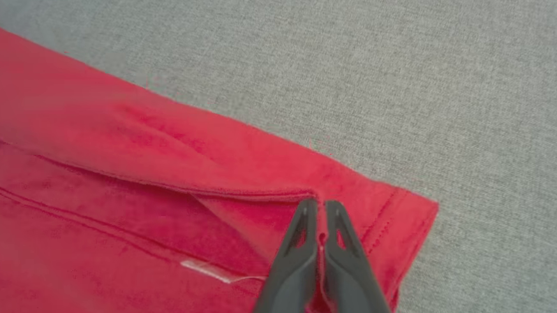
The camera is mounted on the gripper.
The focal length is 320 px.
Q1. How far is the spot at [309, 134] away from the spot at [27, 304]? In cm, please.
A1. 18

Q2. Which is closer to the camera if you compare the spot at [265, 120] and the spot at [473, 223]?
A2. spot at [473, 223]

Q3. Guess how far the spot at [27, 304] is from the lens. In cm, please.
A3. 17

